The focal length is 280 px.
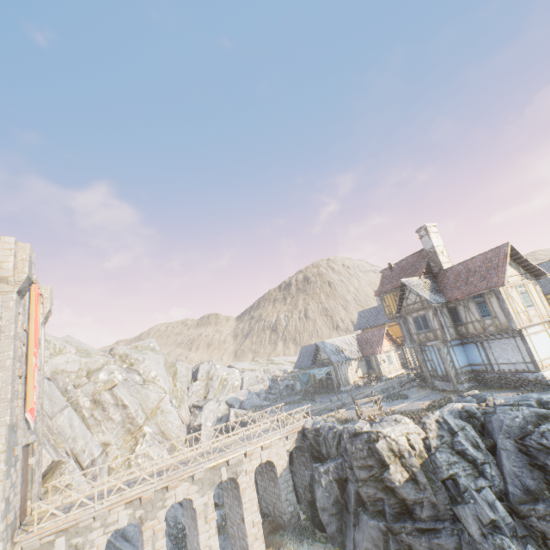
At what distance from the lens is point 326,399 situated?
1238 inches

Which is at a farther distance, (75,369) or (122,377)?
(122,377)

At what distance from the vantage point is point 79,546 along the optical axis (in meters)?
14.3

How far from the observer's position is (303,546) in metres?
17.8

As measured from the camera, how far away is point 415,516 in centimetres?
1477

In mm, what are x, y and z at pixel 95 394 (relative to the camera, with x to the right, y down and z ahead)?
(-19588, 13011, 30062)

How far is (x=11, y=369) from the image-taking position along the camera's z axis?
13523 millimetres

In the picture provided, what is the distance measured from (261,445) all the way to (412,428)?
1064cm

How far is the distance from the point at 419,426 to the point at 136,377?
104ft

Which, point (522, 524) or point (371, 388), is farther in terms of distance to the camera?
point (371, 388)

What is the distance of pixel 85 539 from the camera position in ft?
47.4

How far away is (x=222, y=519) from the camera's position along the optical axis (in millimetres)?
24734

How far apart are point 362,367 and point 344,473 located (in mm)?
20375

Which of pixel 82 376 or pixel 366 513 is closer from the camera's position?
pixel 366 513

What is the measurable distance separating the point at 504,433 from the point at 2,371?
25.8 meters

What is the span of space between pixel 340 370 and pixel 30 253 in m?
32.5

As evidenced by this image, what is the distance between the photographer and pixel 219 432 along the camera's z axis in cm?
3378

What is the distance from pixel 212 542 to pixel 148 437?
642 inches

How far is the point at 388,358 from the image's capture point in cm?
3675

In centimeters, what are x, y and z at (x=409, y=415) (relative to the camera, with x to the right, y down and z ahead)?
(895, 935, 1830)

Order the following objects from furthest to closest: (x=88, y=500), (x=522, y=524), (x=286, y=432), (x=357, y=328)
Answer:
1. (x=357, y=328)
2. (x=286, y=432)
3. (x=88, y=500)
4. (x=522, y=524)

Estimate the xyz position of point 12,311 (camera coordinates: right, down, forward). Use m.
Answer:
(-13.66, 1.90, 14.30)

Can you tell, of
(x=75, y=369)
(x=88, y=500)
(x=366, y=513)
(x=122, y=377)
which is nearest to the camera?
(x=88, y=500)
